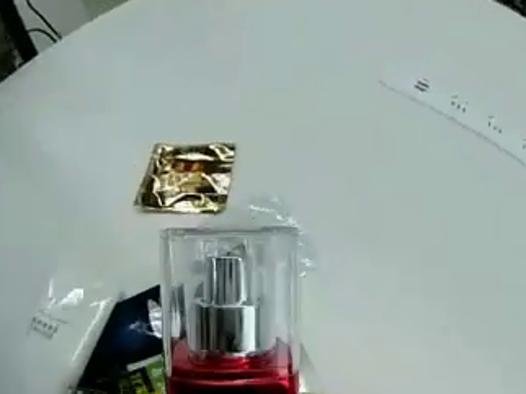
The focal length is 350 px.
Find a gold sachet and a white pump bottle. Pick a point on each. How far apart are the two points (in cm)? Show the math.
Gold sachet: at (188, 177), depth ≈ 24.4 cm
White pump bottle: at (231, 393), depth ≈ 8.5 cm
Difference in the image plane ≈ 9.4 cm
Depth difference = 24.4 − 8.5 = 15.9 cm
Total distance = √(difference in the image plane² + depth difference²) = √(9.4² + 15.9²) = 18.5 cm
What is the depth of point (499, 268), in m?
0.188
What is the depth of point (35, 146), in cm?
28.8
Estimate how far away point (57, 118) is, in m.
0.304
